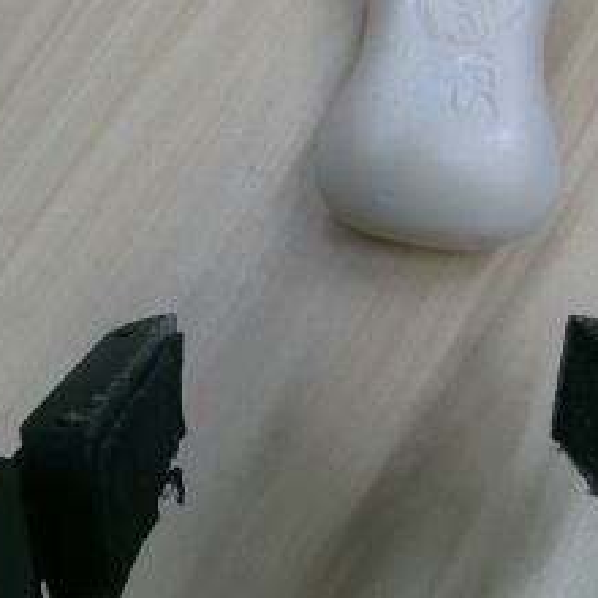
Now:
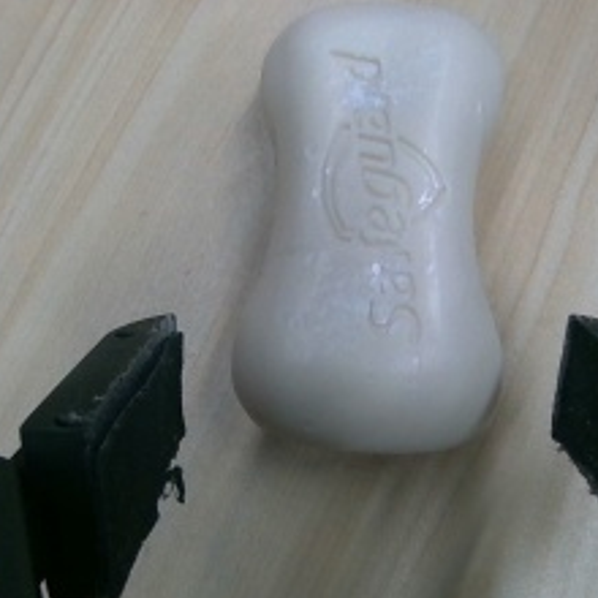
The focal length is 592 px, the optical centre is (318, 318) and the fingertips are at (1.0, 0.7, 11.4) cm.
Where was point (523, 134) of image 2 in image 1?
[589, 5]
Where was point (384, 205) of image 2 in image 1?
[471, 14]
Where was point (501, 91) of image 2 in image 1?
out of view
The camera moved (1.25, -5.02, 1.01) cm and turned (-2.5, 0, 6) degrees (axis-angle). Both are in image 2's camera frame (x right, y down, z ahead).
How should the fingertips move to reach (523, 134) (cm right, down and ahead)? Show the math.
Match in image 1: (589, 5)
Lens distortion: small
Corrected for the turn = (589, 5) rotated by (2.5, 0, -6) degrees = (559, -56)
Shift in y = -56 - 134 = -190 px
Pixels from centre = -56 - 318 = -374 px
Depth = (focal length * move down - pixels from centre * move ahead) / shift = (592 * (-5.02) - (-374) * 1.01) / (-190) = (-2971.84 - (-377.74)) / (-190) = -2594.1 / (-190) = 13.7 cm
Right of the camera = (x - centre x) * depth / focal length = (523 - 318) * 13.7 / 592 = 4.7 cm
Down from the camera = (y - centre y) * depth / focal length = (134 - 318) * 13.7 / 592 = -4.3 cm
From the fingertips = (right, down, depth) - fingertips = (4.7, -4.3, 13.7) - (1.0, 0.7, 11.4) = (3.7, -5.0, 2.3) cm
Would the fingertips close on that exact spot? no
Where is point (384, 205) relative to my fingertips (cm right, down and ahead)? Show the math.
Match in image 1: (471, 14)
Lens distortion: small
Corrected for the turn = (471, 14) rotated by (2.5, 0, -6) degrees = (440, -34)
Shift in y = -34 - 205 = -239 px
Pixels from centre = -34 - 318 = -352 px
Depth = (focal length * move down - pixels from centre * move ahead) / shift = (592 * (-5.02) - (-352) * 1.01) / (-239) = (-2971.84 - (-355.52)) / (-239) = -2616.32 / (-239) = 10.9 cm
Right of the camera = (x - centre x) * depth / focal length = (384 - 318) * 10.9 / 592 = 1.2 cm
Down from the camera = (y - centre y) * depth / focal length = (205 - 318) * 10.9 / 592 = -2.1 cm
From the fingertips = (right, down, depth) - fingertips = (1.2, -2.1, 10.9) - (1.0, 0.7, 11.4) = (0.2, -2.8, -0.5) cm
Would the fingertips close on that exact spot? no
